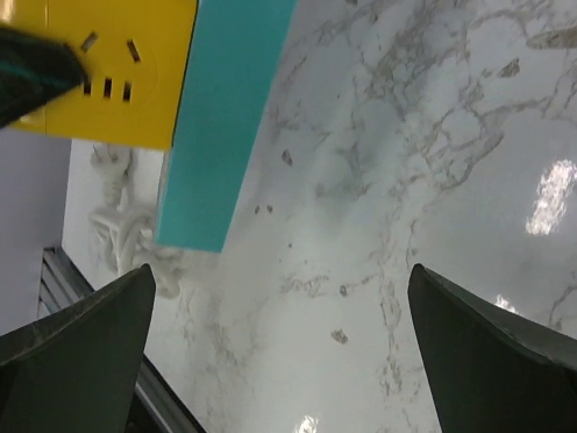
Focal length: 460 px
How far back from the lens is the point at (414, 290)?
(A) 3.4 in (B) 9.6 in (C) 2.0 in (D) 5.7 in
D
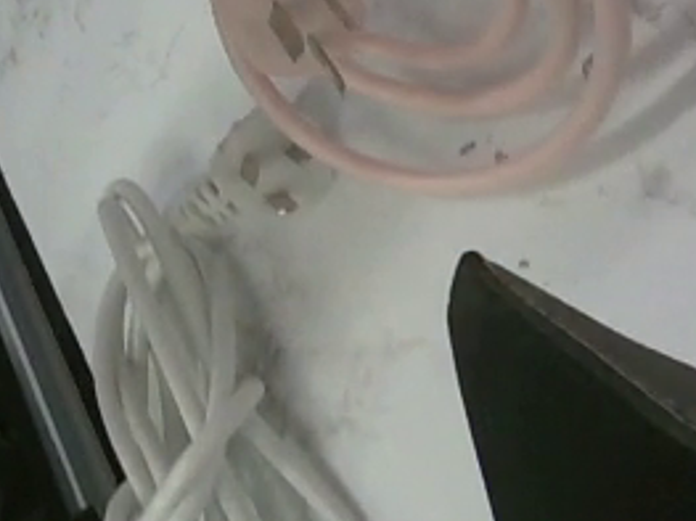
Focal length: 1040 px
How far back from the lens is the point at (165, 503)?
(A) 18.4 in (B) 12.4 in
B
